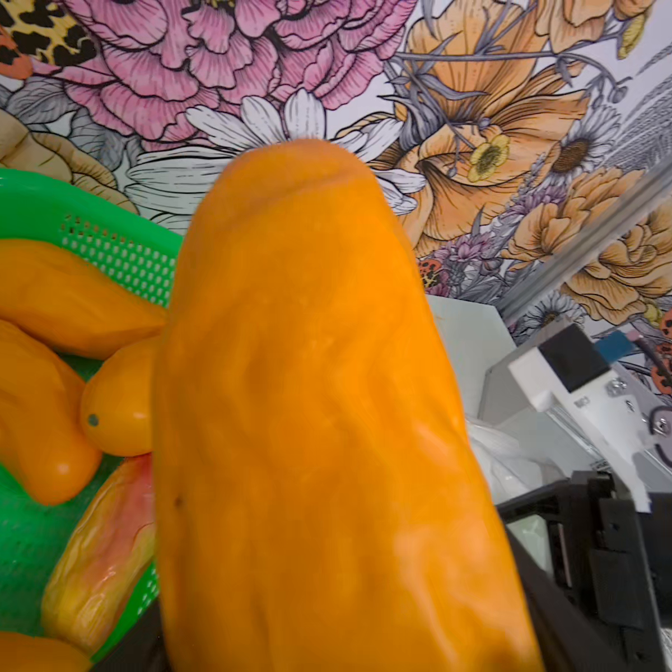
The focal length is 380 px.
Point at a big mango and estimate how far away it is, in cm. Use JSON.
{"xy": [321, 407], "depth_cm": 6.5}
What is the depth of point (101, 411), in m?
0.251
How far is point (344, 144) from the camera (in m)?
0.419
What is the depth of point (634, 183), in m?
0.649
